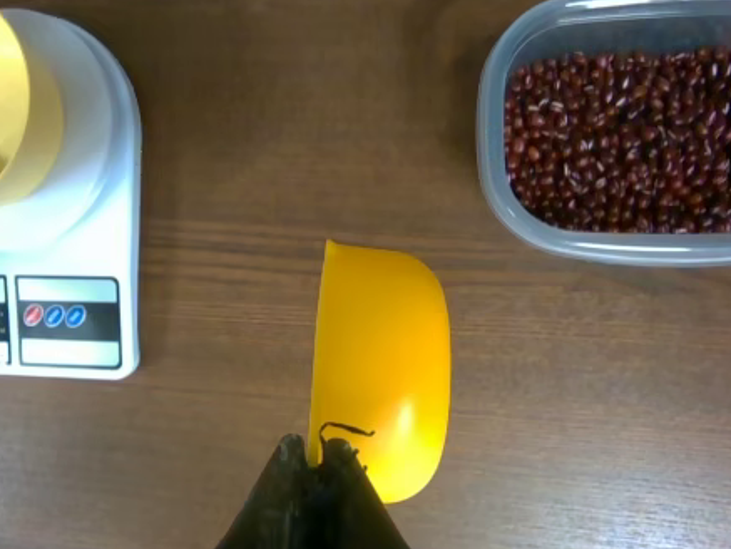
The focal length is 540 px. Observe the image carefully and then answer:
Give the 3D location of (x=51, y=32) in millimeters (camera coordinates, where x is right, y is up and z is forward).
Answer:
(-184, 141, 298)

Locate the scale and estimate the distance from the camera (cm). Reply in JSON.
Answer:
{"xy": [99, 183], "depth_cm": 30.1}

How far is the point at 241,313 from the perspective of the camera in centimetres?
32.7

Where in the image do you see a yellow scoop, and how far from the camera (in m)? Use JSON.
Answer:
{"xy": [385, 367], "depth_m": 0.109}

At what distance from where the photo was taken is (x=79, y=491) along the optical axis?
0.330m

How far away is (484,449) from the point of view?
317 millimetres

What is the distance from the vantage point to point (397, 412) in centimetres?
10.9

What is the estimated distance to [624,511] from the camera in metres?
0.312

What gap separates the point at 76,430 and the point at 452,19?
0.345 m

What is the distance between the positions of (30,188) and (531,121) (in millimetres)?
266

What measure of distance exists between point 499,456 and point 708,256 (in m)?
0.150

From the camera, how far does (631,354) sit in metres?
0.314

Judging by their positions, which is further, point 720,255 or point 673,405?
point 673,405

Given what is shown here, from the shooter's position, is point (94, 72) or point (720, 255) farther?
point (94, 72)

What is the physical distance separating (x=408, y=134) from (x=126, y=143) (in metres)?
0.168

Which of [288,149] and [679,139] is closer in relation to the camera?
[679,139]

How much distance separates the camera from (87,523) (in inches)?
12.96

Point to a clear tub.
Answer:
(497, 124)

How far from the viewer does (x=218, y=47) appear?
1.093 feet

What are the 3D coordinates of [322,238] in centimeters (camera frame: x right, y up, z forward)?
(-2.7, 2.2, 32.5)
